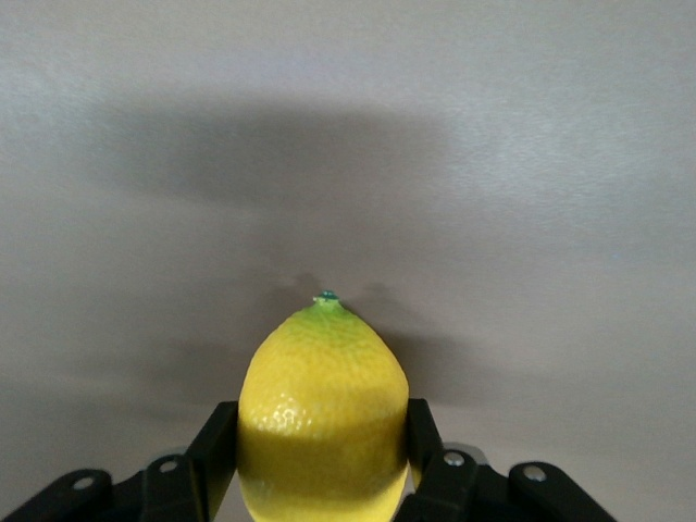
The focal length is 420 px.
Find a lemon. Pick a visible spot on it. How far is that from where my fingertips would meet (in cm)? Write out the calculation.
Where the fingertips would meet: pixel (323, 416), depth ≈ 16.4 cm
Lemon: pixel (324, 396), depth ≈ 12.5 cm
Ahead = object depth - fingertip depth = 12.5 - 16.4 = -3.9 cm
Right of the fingertips ≈ 0.3 cm
Down from the fingertips ≈ -2.0 cm
Total distance = sqrt(ahead^2 + right^2 + down^2) = sqrt((-3.9)^2 + 0.3^2 + (-2.0)^2) = 4.4 cm
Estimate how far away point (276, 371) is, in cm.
13.2
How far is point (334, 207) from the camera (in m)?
0.158
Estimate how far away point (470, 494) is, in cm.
9.9
